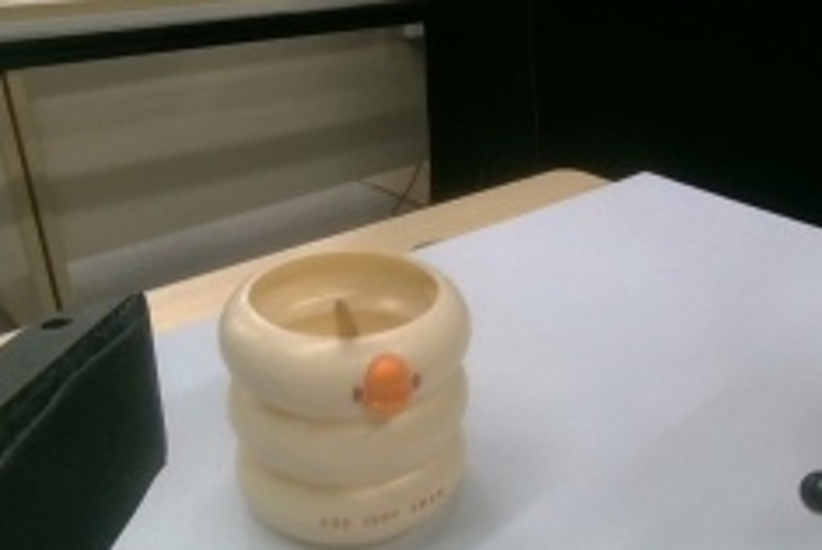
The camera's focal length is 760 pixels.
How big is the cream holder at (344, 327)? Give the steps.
True span ≈ 12.5 cm
Edge pixels: (344, 253), (344, 544)
Span in pixels = 544 - 253 = 291 px
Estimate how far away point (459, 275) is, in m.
0.545
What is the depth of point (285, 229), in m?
2.009
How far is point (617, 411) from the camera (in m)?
0.405
